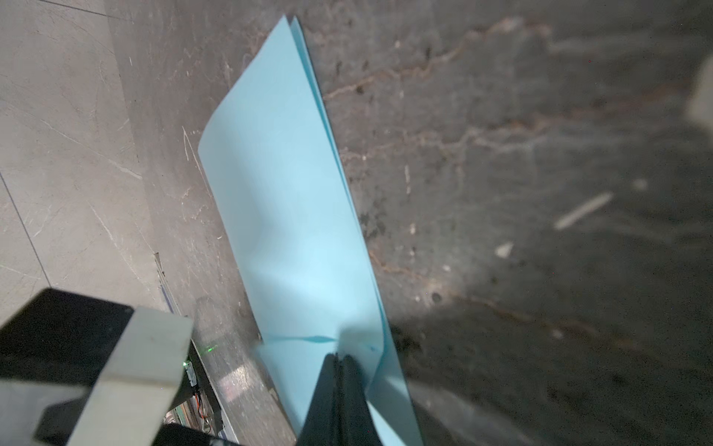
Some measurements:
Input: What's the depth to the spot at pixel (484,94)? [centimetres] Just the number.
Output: 4.6
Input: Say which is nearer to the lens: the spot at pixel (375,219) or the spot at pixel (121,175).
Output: spot at pixel (375,219)
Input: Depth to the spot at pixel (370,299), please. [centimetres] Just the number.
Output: 7.9
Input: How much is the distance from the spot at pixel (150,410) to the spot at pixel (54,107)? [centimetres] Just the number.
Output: 60.5
